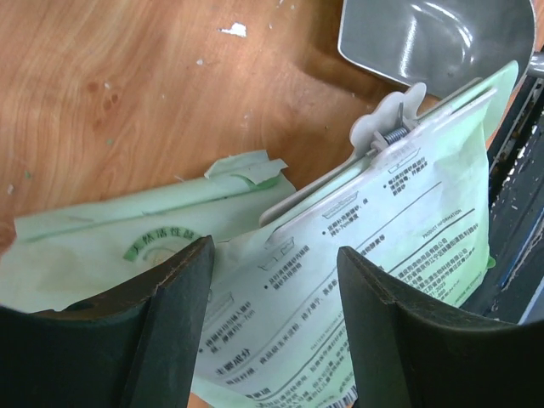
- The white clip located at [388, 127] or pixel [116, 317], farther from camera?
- the white clip located at [388, 127]
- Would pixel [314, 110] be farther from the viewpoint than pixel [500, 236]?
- no
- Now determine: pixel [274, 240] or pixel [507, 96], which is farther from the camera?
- pixel [507, 96]
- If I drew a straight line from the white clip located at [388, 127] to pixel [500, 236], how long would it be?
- roughly 220 mm
